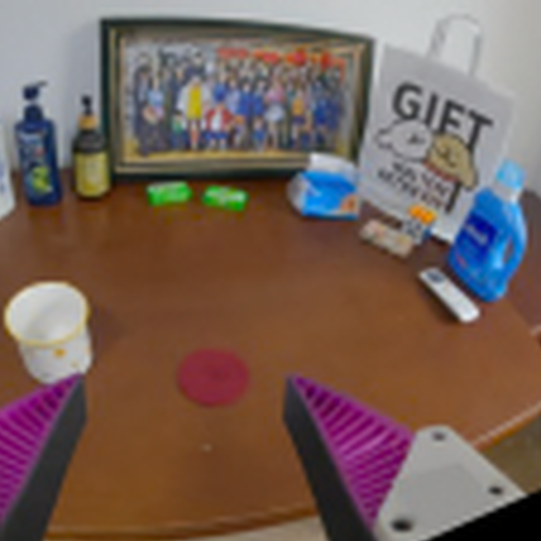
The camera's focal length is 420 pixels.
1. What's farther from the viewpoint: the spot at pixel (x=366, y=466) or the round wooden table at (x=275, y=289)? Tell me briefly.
The more distant is the round wooden table at (x=275, y=289).
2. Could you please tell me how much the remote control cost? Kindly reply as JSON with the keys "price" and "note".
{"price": null, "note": "The price can't be told from the photo."}
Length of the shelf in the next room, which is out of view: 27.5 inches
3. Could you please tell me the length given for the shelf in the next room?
The shelf's length is given as 27.5 inches.
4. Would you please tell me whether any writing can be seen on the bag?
Yes, there is writing on the bag.
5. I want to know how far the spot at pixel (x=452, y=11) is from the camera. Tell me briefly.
It's roughly 89.1 cm from the lens.
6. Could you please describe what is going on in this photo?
A gripper with ridged magenta pads is held over a brown wooden tabletop with assorted household items on it. Bottles, a picture frame, a tissue pack and a printed bag stand towards the back, near a pale wall. Closer to the gripper are a white cup and a flat red disc.
